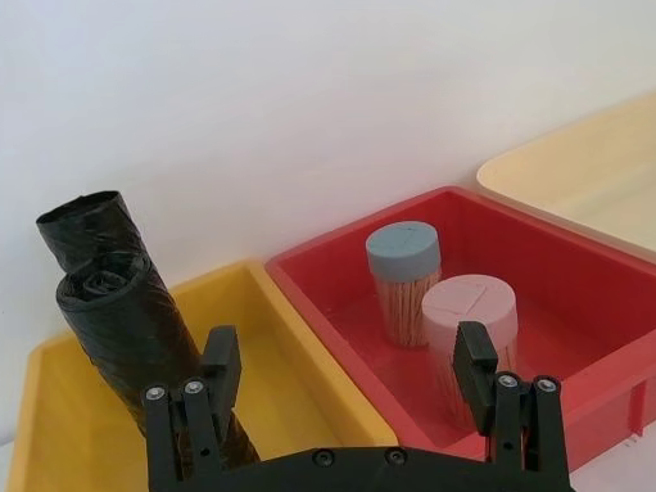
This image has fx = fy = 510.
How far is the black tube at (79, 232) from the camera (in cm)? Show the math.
Real size ≈ 4.8 cm
Edges: (45, 242), (129, 219)
Size in pixels = sqrt((129 - 45)^2 + (242 - 219)^2) = 87 px
Distance from the camera = focal length * real size / size in pixels = 510 * 4.8 / 87 = 28.1 cm
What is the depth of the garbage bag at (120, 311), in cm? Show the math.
Real size ≈ 4.0 cm
Edges: (76, 334), (166, 288)
Size in pixels = sqrt((166 - 76)^2 + (334 - 288)^2) = 101 px
Distance from the camera = focal length * real size / size in pixels = 510 * 4.0 / 101 = 20.2 cm
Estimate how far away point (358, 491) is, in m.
0.11
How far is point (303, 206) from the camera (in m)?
0.41
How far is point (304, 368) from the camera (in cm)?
33.6
